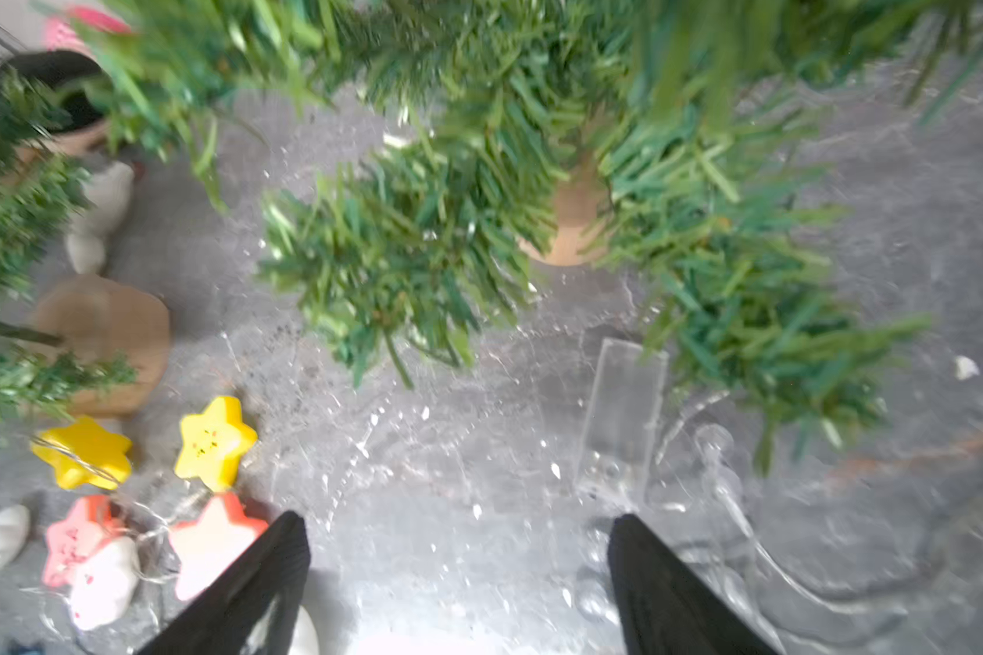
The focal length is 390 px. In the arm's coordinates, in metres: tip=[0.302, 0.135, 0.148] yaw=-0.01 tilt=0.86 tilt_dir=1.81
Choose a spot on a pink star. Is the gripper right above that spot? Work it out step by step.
Pink star: pixel (86, 530)
Going straight down, the gripper lands at: (535, 493)
Gap right in the image ≈ -0.323 m
Gap up in the image ≈ -0.030 m
Image right, in the arm's axes = (cos(yaw), sin(yaw)) = (cos(-0.01), sin(-0.01)) = (1.000, -0.010)
Image up, in the arm's axes = (-sin(yaw), cos(yaw)) = (0.010, 1.000)
Move = gap right * image right + gap up * image up = -0.323 * (1.000, -0.010) + (-0.030) * (0.010, 1.000) = (-0.323, -0.027) m
New position = tip + move = (0.302, 0.135) + (-0.323, -0.027) = (-0.021, 0.108) m
Length of the move = sqrt((-0.323)^2 + (-0.027)^2) = 0.324 m
Lined up (within 0.02 m)? 0.324 >= 0.02, so no
